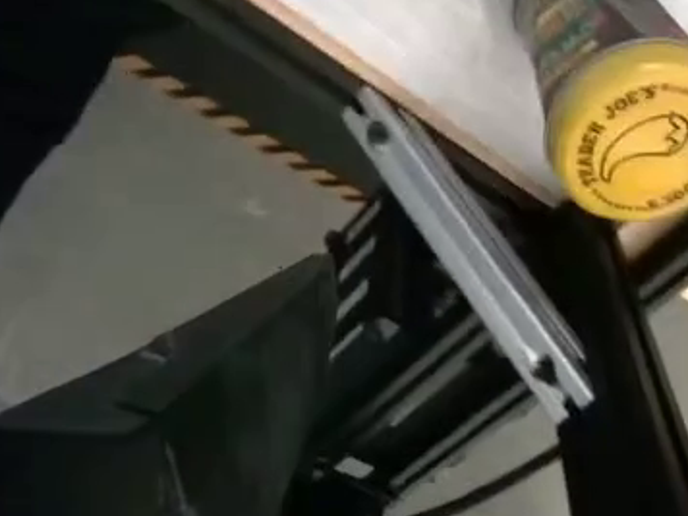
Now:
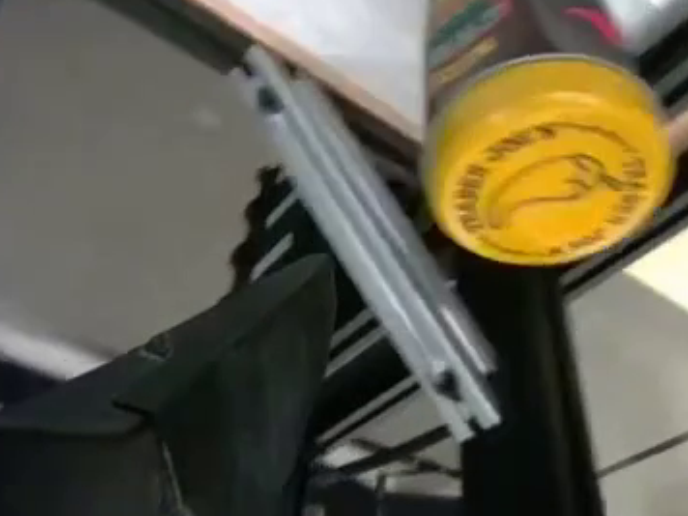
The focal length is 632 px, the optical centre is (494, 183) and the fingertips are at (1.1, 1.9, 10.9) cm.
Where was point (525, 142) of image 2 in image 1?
[631, 102]
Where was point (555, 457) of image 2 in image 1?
[660, 443]
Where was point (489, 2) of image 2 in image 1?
[584, 18]
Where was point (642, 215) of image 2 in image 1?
out of view
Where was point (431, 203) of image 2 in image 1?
[555, 170]
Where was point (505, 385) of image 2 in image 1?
[598, 372]
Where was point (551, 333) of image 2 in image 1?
[636, 330]
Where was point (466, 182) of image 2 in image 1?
[588, 139]
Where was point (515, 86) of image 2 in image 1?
[621, 61]
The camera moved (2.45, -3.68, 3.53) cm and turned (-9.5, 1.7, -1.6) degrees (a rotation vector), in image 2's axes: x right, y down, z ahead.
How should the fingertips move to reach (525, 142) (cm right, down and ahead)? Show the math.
In image 1: (631, 102)
Lens distortion: small
Without the rotation = (631, 102) rotated by (9.5, -1.7, 1.6) degrees = (620, -3)
Parallax in y = -3 - 142 = -145 px
Pixels from centre = -3 - 183 = -186 px
Depth = (focal length · move down - pixels from centre · move ahead) / parallax = (632 · (-3.68) - (-186) · 3.53) / (-145) = (-2325.76 - (-656.58)) / (-145) = -1669.18 / (-145) = 11.5 cm
Right of the camera = (x - centre x) · depth / focal length = (525 - 494) · 11.5 / 632 = 0.6 cm
Down from the camera = (y - centre y) · depth / focal length = (142 - 183) · 11.5 / 632 = -0.7 cm
Offset = (right, down, depth) - fingertips = (0.6, -0.7, 11.5) - (1.1, 1.9, 10.9) = (-0.5, -2.6, 0.6) cm
Between the fingers? no
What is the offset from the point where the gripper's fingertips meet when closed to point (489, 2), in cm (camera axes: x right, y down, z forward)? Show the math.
In image 1: (584, 18)
Lens distortion: small
Without the rotation = (584, 18) rotated by (9.5, -1.7, 1.6) degrees = (576, -97)
Parallax in y = -97 - 2 = -99 px
Pixels from centre = -97 - 183 = -280 px
Depth = (focal length · move down - pixels from centre · move ahead) / parallax = (632 · (-3.68) - (-280) · 3.53) / (-99) = (-2325.76 - (-988.4)) / (-99) = -1337.36 / (-99) = 13.5 cm
Right of the camera = (x - centre x) · depth / focal length = (489 - 494) · 13.5 / 632 = -0.1 cm
Down from the camera = (y - centre y) · depth / focal length = (2 - 183) · 13.5 / 632 = -3.9 cm
Offset = (right, down, depth) - fingertips = (-0.1, -3.9, 13.5) - (1.1, 1.9, 10.9) = (-1.2, -5.8, 2.6) cm
Between the fingers? no
